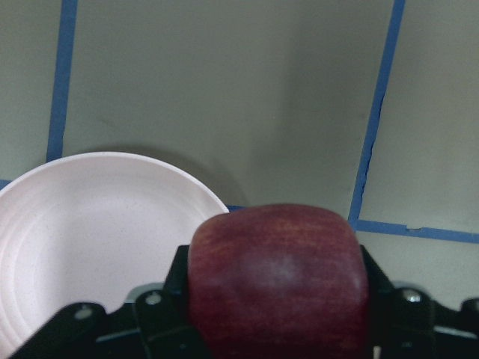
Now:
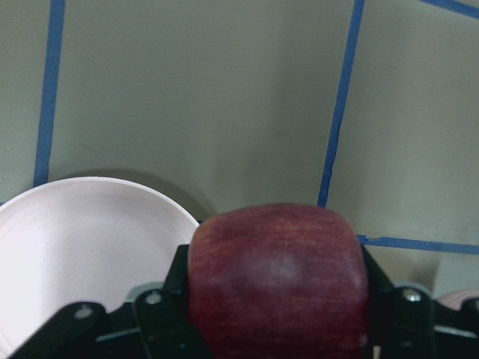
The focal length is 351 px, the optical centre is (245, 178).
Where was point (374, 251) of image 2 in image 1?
[415, 243]
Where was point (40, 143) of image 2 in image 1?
[54, 115]
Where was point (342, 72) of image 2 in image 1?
[385, 43]
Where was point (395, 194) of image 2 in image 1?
[440, 180]
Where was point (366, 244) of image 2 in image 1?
[405, 235]
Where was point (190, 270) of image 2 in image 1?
on the gripper
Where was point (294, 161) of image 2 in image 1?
[330, 141]
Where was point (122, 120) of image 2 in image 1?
[142, 91]
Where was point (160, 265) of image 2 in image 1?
hidden
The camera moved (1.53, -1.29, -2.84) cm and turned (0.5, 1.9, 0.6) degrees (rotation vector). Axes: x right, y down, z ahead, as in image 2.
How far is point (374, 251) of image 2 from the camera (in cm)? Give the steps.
Same point in image 1: (415, 243)
Lens distortion: small
Without the rotation = (415, 243) rotated by (-0.5, -1.9, -0.6) degrees = (402, 243)
Disparity in x = 402 - 374 = 28 px
Pixels from centre = 402 - 245 = 157 px
Depth = (focal length * move right - pixels from centre * move ahead) / disparity = (351 * 1.53 - 157 * (-2.84)) / 28 = (537.03 - (-445.88)) / 28 = 982.91 / 28 = 35.1 cm
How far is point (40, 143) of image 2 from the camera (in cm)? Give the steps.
Same point in image 1: (54, 115)
Lens distortion: small
Without the rotation = (54, 115) rotated by (-0.5, -1.9, -0.6) degrees = (38, 119)
Disparity in y = 119 - 143 = -24 px
Pixels from centre = 119 - 178 = -59 px
Depth = (focal length * move down - pixels from centre * move ahead) / disparity = (351 * (-1.29) - (-59) * (-2.84)) / (-24) = (-452.79 - 167.56) / (-24) = -620.35 / (-24) = 25.8 cm
